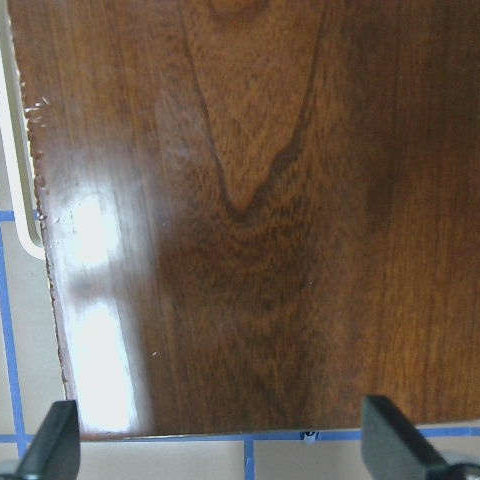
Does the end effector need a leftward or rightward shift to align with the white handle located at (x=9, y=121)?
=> Left
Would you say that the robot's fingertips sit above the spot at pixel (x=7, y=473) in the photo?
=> Yes
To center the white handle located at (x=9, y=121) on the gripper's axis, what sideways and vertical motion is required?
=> Left 116 mm / up 115 mm
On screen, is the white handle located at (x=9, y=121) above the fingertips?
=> Yes
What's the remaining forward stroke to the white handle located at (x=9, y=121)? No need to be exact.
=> Roughly 129 mm
